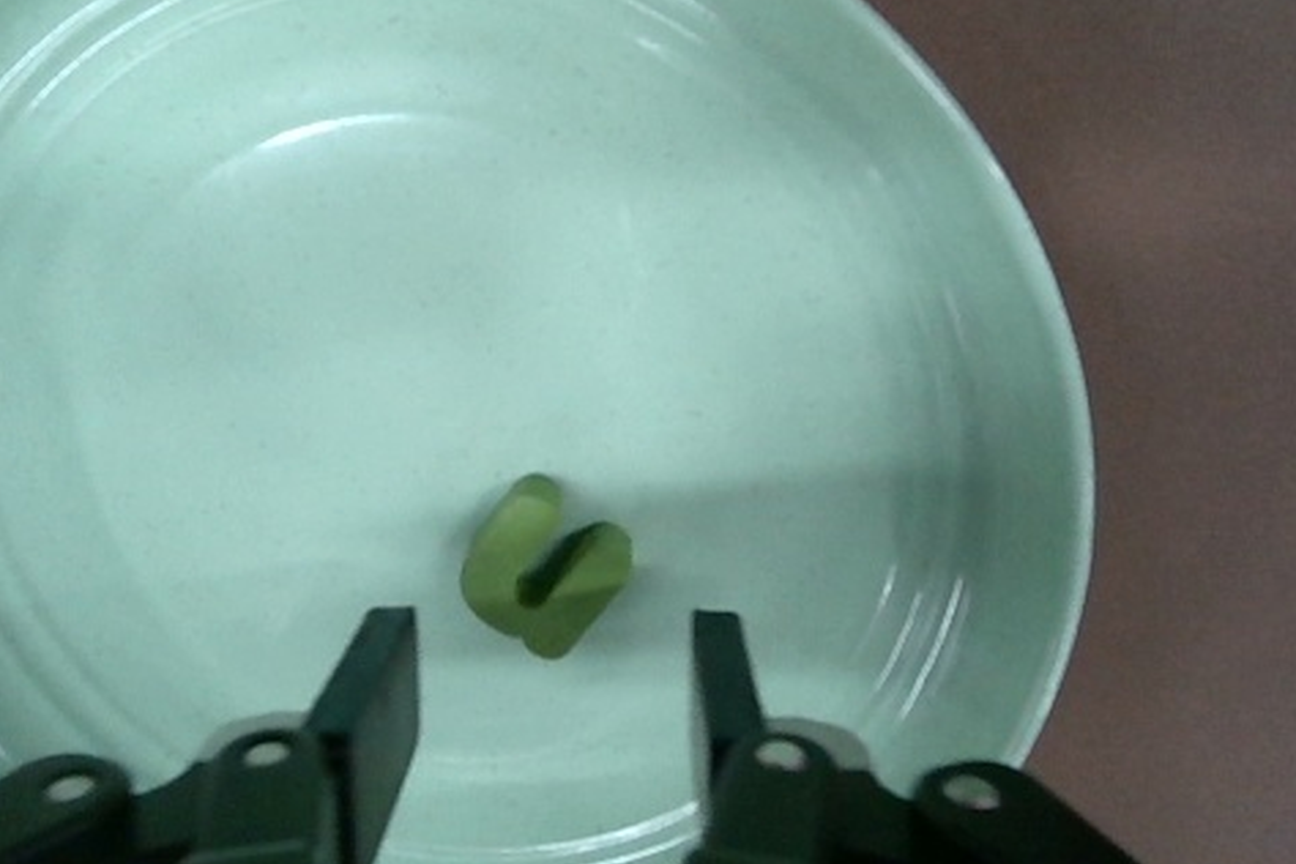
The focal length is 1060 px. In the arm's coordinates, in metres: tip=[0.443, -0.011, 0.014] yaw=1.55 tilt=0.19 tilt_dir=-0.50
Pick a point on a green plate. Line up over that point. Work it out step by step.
Green plate: at (414, 129)
Going straight down, the gripper lands at: (558, 669)
Gap right in the picture: about -0.020 m
Gap up in the picture: about 0.088 m
Picture right, in the arm's axes = (cos(yaw), sin(yaw)) = (cos(1.55), sin(1.55)) = (0.021, 1.000)
Picture up, in the arm's axes = (-sin(yaw), cos(yaw)) = (-1.000, 0.021)
Move = gap right * picture right + gap up * picture up = -0.020 * (0.021, 1.000) + 0.088 * (-1.000, 0.021) = (-0.088, -0.018) m
Goal = tip + move = (0.443, -0.011) + (-0.088, -0.018) = (0.355, -0.029) m
Distance to move = sqrt((-0.088)^2 + (-0.018)^2) = 0.090 m
Lined up before the move (within 0.02 m)? 0.090 >= 0.02, so no
